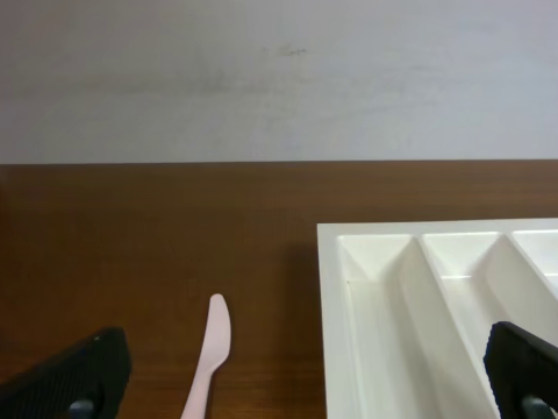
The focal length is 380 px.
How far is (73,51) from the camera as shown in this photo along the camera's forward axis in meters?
0.568

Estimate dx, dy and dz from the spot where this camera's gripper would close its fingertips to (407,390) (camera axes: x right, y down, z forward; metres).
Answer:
(0.085, 0.096, 0.168)

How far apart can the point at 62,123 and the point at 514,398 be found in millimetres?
693

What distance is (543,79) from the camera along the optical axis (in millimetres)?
523

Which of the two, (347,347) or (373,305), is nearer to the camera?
(347,347)

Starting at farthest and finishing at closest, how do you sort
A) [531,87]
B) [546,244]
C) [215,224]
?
1. [531,87]
2. [215,224]
3. [546,244]

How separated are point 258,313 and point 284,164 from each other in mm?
321

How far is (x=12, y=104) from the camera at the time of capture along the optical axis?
61.6 cm

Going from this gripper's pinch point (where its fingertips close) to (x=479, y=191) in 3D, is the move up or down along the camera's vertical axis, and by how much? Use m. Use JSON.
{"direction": "up", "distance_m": 0.059}

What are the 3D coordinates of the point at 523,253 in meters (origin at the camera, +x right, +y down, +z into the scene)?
(0.214, 0.038, 0.311)

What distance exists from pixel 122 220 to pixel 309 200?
0.237 meters

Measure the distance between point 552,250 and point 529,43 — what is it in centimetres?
33.4

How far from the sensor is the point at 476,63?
0.522 metres

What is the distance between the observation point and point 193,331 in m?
0.321

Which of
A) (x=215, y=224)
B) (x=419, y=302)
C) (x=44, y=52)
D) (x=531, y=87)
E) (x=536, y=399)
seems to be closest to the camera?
(x=536, y=399)

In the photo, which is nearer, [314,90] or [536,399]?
[536,399]

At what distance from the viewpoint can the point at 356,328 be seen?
1.037ft

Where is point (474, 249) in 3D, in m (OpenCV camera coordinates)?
(0.185, 0.038, 0.341)

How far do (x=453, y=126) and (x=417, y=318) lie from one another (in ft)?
1.237

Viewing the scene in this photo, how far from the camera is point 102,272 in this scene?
39.8 cm

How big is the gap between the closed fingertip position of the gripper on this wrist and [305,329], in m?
0.228

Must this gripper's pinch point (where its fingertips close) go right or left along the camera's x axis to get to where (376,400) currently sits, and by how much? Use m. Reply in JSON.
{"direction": "right", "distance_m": 0.061}

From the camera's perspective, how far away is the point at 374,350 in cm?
29.5

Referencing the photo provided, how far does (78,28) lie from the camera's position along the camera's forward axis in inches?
21.76

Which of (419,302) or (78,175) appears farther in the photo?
(78,175)

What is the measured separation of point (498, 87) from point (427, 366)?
45.0 cm

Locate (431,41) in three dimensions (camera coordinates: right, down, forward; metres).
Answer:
(0.216, -0.237, 0.514)
